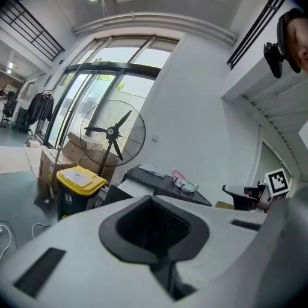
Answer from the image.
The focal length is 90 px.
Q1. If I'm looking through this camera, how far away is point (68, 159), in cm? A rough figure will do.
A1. 98 cm, roughly.

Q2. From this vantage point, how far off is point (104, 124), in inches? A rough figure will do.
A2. 36 in from the camera.

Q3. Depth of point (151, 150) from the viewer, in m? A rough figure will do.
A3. Looks like 1.27 m.

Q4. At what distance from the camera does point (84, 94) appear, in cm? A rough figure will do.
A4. Close to 166 cm.

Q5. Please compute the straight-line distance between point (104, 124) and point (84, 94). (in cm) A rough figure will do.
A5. 177 cm or so.

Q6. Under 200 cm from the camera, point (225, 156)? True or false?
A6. true

